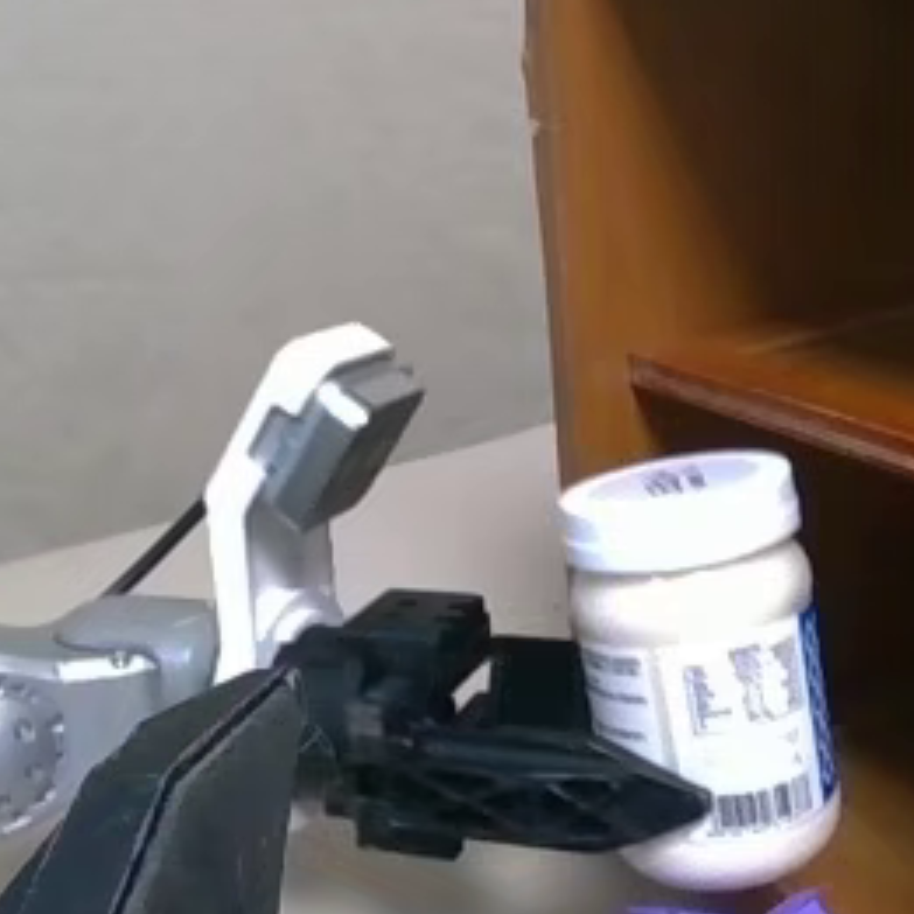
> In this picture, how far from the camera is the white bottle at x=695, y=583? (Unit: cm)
approximately 30.3cm
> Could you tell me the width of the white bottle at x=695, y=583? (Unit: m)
approximately 0.054m
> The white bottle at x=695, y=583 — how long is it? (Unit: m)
approximately 0.102m
